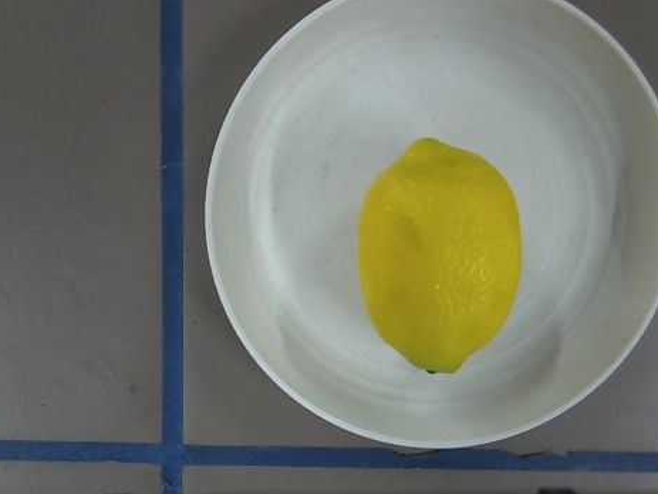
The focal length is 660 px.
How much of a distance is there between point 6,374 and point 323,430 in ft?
0.50

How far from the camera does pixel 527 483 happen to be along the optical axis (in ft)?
1.05

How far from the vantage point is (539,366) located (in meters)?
0.30

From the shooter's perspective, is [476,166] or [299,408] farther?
[299,408]

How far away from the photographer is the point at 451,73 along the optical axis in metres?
0.30

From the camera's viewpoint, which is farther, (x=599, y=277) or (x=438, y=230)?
(x=599, y=277)

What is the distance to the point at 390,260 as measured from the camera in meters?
0.25

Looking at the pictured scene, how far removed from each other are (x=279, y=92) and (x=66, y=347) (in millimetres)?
153

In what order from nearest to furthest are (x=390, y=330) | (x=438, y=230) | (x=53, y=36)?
(x=438, y=230)
(x=390, y=330)
(x=53, y=36)

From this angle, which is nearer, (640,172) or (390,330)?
(390,330)

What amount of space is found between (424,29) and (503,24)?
0.03m

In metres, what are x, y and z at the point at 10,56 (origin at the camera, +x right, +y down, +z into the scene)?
(-0.143, -0.086, 0.290)

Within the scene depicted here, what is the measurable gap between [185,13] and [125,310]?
0.14m

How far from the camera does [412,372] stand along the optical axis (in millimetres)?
306

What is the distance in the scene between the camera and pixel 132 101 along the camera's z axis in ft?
0.97

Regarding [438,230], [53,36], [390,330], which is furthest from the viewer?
[53,36]

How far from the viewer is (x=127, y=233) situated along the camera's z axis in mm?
299

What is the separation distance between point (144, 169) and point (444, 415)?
175 millimetres

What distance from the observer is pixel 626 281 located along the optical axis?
0.30 meters

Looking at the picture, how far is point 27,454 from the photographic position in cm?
30.3

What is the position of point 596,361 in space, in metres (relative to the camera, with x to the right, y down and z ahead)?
(0.116, 0.050, 0.294)

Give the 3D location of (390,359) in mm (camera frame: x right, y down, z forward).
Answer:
(28, 52, 306)

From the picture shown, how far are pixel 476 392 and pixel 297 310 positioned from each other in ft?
0.29
